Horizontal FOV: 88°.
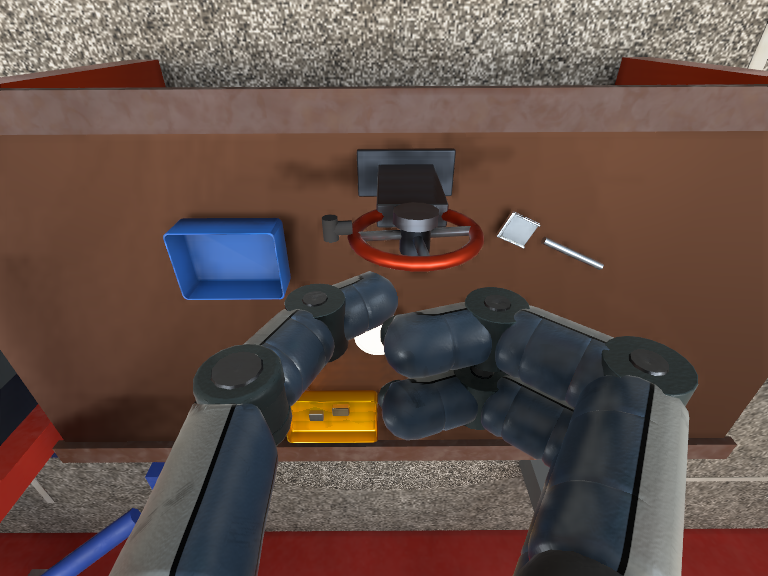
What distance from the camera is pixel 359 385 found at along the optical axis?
36.41 inches

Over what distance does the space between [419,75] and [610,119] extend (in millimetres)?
896

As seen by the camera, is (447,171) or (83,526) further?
(83,526)

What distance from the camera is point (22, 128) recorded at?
596mm

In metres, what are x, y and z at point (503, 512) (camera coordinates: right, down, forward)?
(0.846, 1.590, 2.840)

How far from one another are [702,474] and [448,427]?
3.439m

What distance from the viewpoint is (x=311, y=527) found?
2.944m

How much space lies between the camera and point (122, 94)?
571 mm

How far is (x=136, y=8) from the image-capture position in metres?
1.229

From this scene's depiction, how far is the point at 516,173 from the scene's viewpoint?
0.656 meters

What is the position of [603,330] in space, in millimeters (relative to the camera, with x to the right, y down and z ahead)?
(459, 89, 838)

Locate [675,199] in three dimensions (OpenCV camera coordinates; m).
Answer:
(0.495, -0.150, 0.681)

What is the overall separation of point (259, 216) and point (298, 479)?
237.6 cm

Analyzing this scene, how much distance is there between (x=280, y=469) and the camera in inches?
100.25

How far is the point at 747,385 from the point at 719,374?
0.292 ft

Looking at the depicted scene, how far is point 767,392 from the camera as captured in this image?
217.5 centimetres

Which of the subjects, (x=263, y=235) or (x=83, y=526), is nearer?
(x=263, y=235)

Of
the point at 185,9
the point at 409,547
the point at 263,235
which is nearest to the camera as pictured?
the point at 263,235

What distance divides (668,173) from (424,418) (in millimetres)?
761

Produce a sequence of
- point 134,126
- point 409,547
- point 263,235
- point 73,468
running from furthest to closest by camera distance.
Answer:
point 409,547
point 73,468
point 263,235
point 134,126

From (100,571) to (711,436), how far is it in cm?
363.9

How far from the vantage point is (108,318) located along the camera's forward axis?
816 mm

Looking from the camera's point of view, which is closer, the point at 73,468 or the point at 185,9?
the point at 185,9
